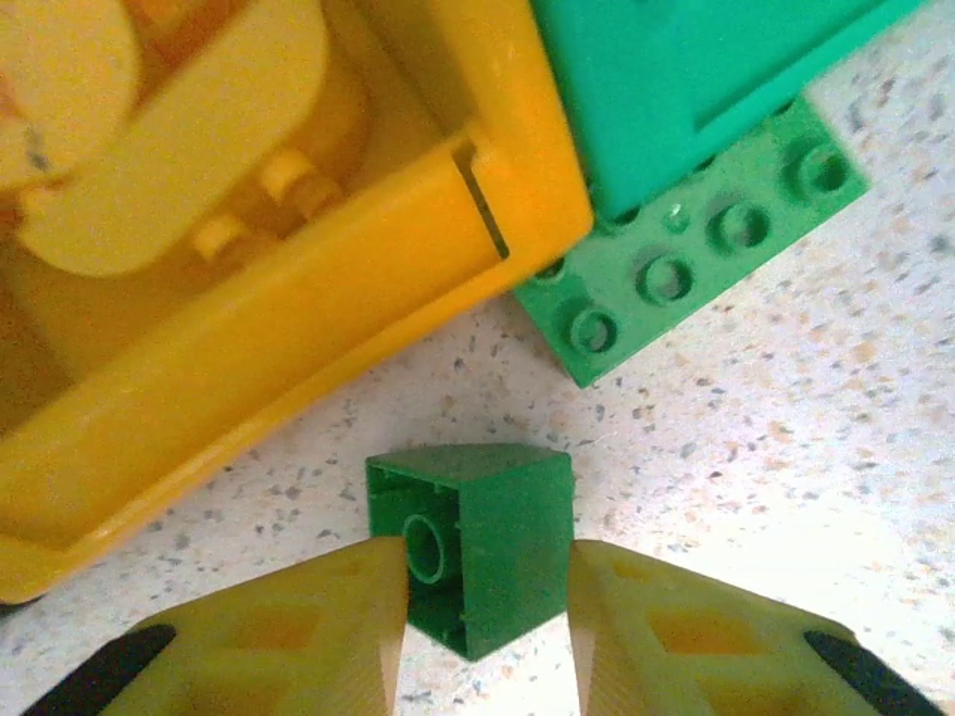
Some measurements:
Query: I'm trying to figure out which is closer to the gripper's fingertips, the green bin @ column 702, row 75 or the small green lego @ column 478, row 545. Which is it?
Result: the small green lego
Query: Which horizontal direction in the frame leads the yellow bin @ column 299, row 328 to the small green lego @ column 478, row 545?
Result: right
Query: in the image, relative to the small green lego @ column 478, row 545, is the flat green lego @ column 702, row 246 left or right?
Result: right
